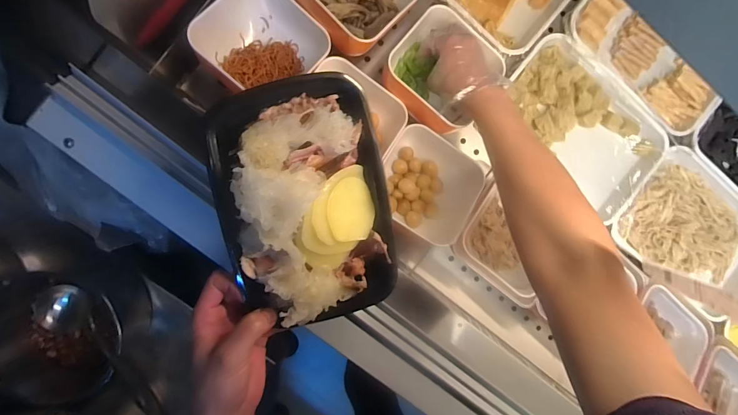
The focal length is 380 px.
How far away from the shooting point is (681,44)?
99mm

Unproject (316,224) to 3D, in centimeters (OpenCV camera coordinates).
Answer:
(-4.4, 1.4, 32.3)

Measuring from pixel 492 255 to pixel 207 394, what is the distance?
18.31 inches

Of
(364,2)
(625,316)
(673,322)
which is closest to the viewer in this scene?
(625,316)

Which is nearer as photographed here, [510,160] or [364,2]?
[510,160]

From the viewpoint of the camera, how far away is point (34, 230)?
22.73 inches

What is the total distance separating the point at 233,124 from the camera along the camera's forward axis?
31.7 cm

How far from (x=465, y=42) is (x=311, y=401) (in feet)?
4.587

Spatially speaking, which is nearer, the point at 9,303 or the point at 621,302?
the point at 621,302

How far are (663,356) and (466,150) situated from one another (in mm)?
439

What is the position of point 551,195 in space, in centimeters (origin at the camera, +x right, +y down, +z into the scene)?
(19.0, -1.3, 40.0)

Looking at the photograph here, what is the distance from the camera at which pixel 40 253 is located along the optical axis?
1.917ft

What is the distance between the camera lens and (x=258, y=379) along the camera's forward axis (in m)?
0.367

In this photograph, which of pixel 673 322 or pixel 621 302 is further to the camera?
pixel 673 322

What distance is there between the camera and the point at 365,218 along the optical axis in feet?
1.133

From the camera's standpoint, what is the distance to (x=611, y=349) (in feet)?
0.953

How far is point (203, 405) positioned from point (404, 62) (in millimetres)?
513

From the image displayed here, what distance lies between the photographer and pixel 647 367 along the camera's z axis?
0.897 ft

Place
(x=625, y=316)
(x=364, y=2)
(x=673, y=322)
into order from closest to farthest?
(x=625, y=316)
(x=364, y=2)
(x=673, y=322)

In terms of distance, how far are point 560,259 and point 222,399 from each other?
0.335m

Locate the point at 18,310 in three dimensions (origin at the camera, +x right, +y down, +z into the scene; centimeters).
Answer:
(-44.9, 13.2, 49.1)

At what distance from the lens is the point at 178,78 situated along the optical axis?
0.611 meters

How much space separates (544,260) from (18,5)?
58.7cm
